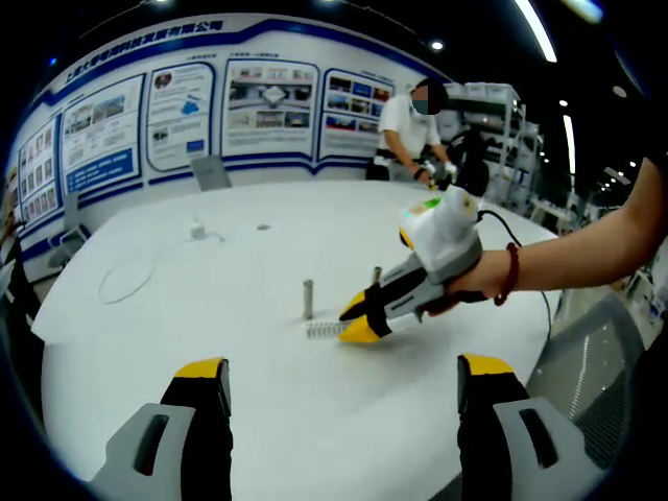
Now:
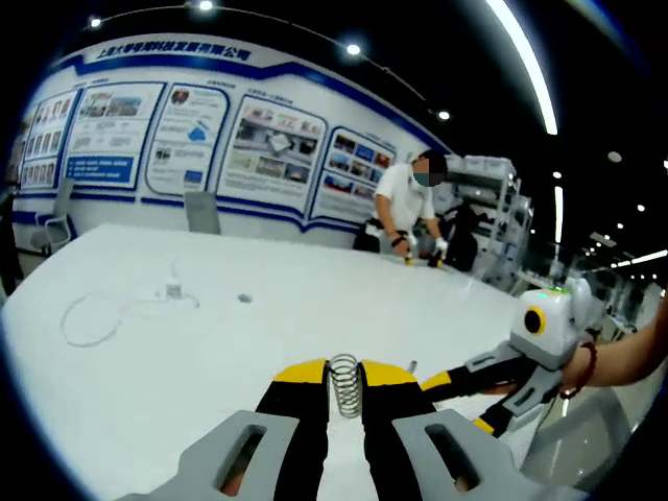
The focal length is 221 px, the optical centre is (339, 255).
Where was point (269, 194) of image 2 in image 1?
[274, 144]
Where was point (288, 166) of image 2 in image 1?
[287, 114]
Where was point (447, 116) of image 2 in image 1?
[440, 46]
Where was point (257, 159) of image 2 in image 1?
[255, 114]
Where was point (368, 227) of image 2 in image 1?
[376, 158]
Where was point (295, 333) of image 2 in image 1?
[313, 245]
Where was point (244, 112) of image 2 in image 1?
[232, 75]
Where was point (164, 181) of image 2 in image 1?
[167, 158]
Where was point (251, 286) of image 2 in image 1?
[268, 217]
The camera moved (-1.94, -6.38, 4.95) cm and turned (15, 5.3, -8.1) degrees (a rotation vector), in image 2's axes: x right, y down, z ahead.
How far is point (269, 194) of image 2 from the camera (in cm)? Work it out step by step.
In image 1: (274, 144)
Lens distortion: too large to triangulate
Depth by eye ≈ 205.9 cm
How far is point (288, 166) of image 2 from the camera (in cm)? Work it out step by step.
In image 1: (287, 114)
Lens distortion: too large to triangulate
Depth by eye ≈ 205.0 cm
